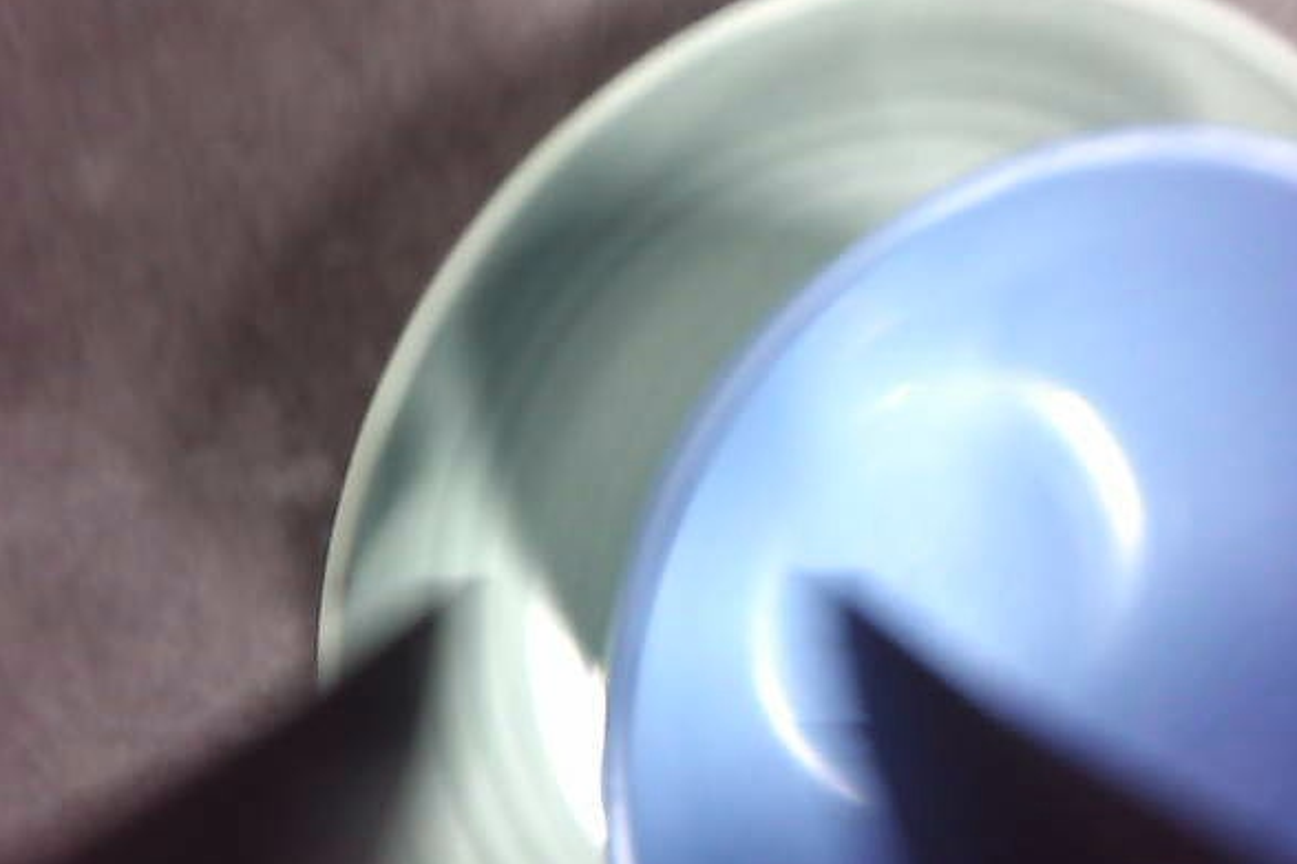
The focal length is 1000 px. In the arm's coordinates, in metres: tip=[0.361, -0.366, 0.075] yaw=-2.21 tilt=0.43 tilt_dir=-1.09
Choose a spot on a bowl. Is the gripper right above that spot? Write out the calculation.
Bowl: pixel (1026, 496)
Going straight down, the gripper lands at: (603, 550)
Gap right in the picture ≈ 0.075 m
Gap up in the picture ≈ 0.006 m
Picture right, in the arm's axes = (cos(yaw), sin(yaw)) = (cos(-2.21), sin(-2.21)) = (-0.597, -0.803)
Picture up, in the arm's axes = (-sin(yaw), cos(yaw)) = (0.803, -0.597)
Move = gap right × picture right + gap up × picture up = 0.075 × (-0.597, -0.803) + 0.006 × (0.803, -0.597) = (-0.040, -0.064) m
Target = tip + move = (0.361, -0.366) + (-0.040, -0.064) = (0.321, -0.430) m
Distance to move = √((-0.040)² + (-0.064)²) = 0.075 m
Lined up (within 0.02 m)? 0.075 ≥ 0.02, so no
